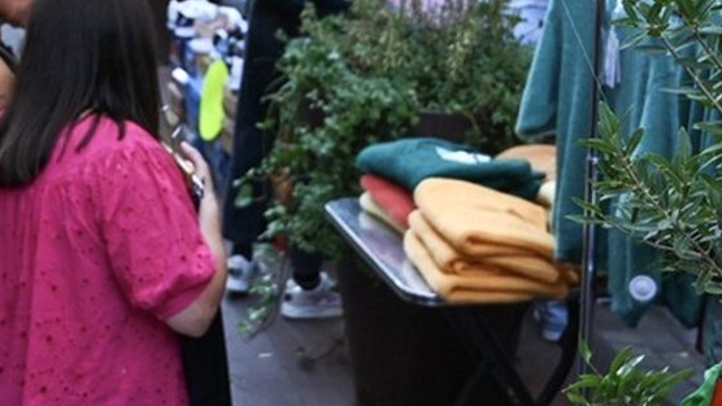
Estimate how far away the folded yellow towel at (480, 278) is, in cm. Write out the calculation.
Opposite edges: (404, 237), (562, 299)
Physical size: about 38.3 cm
Size in pixels = sqrt((562 - 404)^2 + (299 - 237)^2) = 170 px
Focal length: about 2060 px
Depth = focal length * physical size / size in pixels = 2060 * 38.3 / 170 = 464.1 cm
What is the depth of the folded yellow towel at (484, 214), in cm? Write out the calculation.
Opposite edges: (414, 203), (553, 243)
Physical size: about 33.2 cm
Size in pixels = sqrt((553 - 414)^2 + (243 - 203)^2) = 145 px
Depth = focal length * physical size / size in pixels = 2060 * 33.2 / 145 = 471.7 cm
